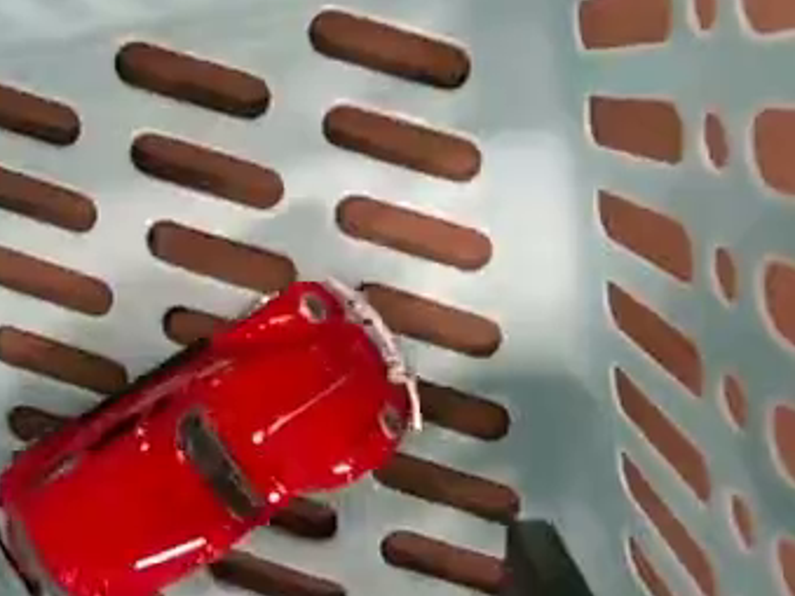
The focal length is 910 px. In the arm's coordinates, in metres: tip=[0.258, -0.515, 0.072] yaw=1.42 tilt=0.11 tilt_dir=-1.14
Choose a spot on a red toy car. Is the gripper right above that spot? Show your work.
Red toy car: pixel (296, 400)
Where the gripper would land: (278, 427)
Error right in the image ≈ 0.003 m
Error up in the image ≈ 0.006 m
Image right, in the arm's axes = (cos(yaw), sin(yaw)) = (cos(1.42), sin(1.42)) = (0.150, 0.989)
Image up, in the arm's axes = (-sin(yaw), cos(yaw)) = (-0.989, 0.150)
Move = error right × image right + error up × image up = 0.003 × (0.150, 0.989) + 0.006 × (-0.989, 0.150) = (-0.005, 0.004) m
New position = tip + move = (0.258, -0.515) + (-0.005, 0.004) = (0.253, -0.511) m
Distance to move = √((-0.005)² + 0.004²) = 0.006 m
Lined up (within 0.02 m)? 0.006 < 0.02, so yes
